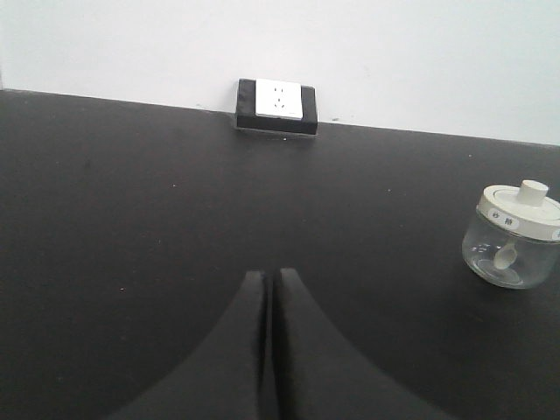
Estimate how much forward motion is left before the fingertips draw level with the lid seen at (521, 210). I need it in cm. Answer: Estimated 26.1 cm.
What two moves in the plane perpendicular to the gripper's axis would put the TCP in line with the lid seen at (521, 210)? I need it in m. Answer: The sideways and vertical offset from the gripper's axis to the lid seen at (521, 210) is 0.235 m to the right and 0.092 m down.
